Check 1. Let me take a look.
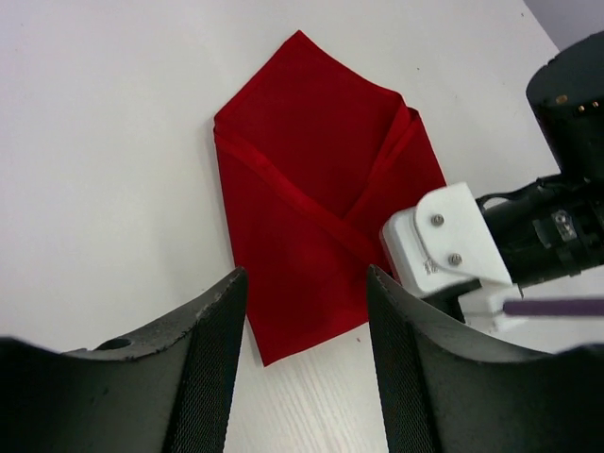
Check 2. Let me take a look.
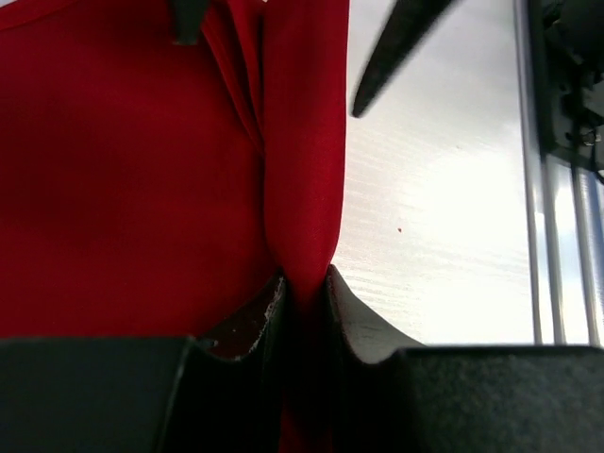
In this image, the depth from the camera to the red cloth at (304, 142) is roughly 14 cm.
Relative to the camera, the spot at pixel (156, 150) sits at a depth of 15 cm.
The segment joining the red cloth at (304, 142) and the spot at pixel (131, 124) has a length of 7 cm.
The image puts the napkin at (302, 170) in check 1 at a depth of 36 cm.
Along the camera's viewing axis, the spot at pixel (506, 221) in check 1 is 22 cm out.
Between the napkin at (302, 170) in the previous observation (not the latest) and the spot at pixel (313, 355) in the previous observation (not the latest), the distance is 17 cm.
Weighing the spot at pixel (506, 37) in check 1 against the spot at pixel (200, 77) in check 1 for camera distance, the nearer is the spot at pixel (200, 77) in check 1.
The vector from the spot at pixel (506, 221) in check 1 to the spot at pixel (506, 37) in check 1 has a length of 50 cm.
